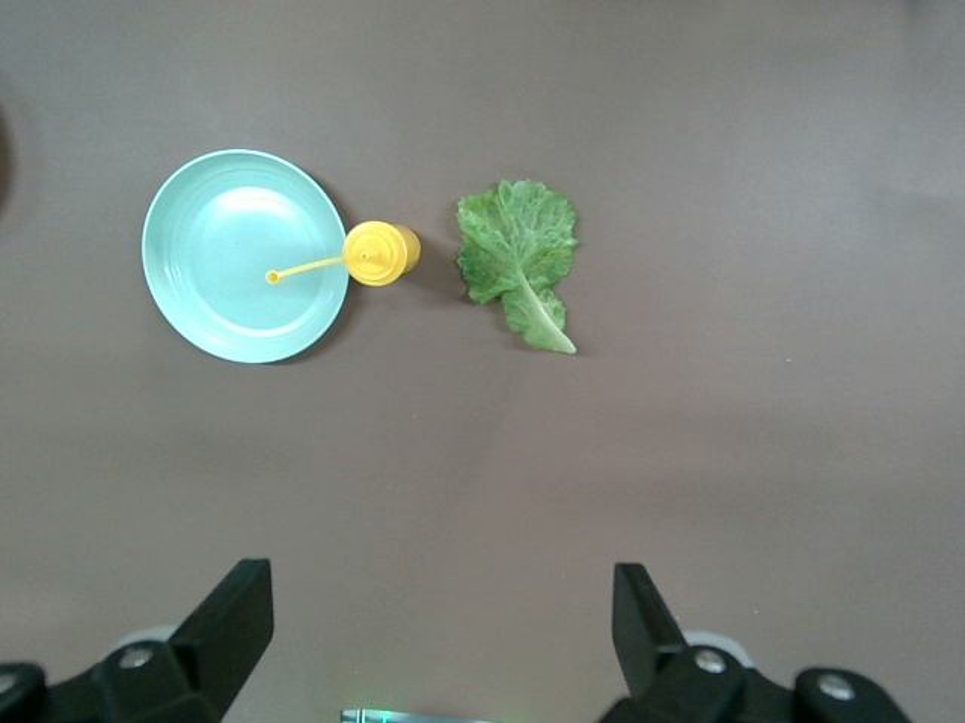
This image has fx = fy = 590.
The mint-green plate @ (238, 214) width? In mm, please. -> 178 mm
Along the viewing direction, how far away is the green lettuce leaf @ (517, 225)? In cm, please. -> 54.6 cm
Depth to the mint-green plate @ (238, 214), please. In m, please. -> 0.558 m
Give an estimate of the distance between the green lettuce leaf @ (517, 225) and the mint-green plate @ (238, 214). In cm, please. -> 26.8 cm
